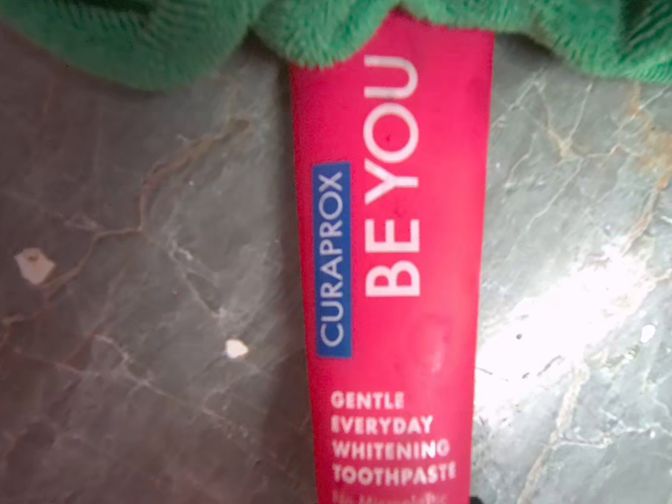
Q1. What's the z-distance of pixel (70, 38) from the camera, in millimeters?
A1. 89 mm or so.

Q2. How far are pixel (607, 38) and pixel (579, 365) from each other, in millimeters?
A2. Somewhere around 65 mm.

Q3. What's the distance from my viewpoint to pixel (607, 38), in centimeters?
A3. The depth is 7.7 cm.

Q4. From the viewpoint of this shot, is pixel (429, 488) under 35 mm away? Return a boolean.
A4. false

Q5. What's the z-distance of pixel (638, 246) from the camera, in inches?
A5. Pixel (638, 246) sits about 3.5 in away.

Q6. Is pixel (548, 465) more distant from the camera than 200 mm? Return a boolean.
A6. false

